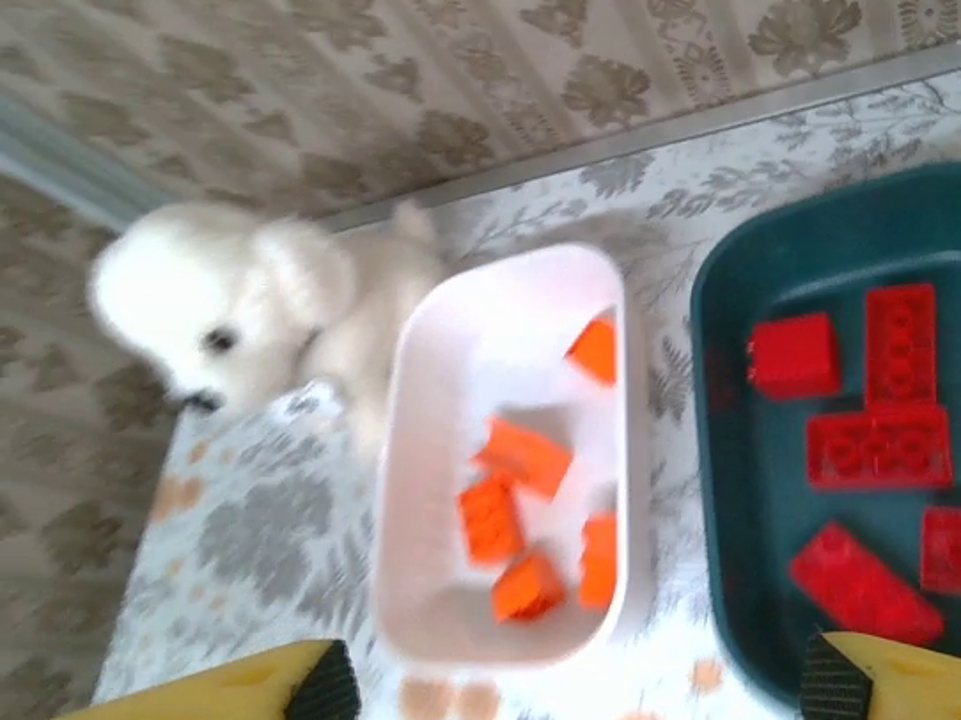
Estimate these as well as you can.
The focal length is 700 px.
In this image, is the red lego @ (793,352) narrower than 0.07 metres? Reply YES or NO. YES
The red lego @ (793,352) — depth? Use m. roughly 0.357 metres
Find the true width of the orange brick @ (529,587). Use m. roughly 0.041 metres
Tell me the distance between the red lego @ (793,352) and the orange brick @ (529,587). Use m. roughly 0.190 metres
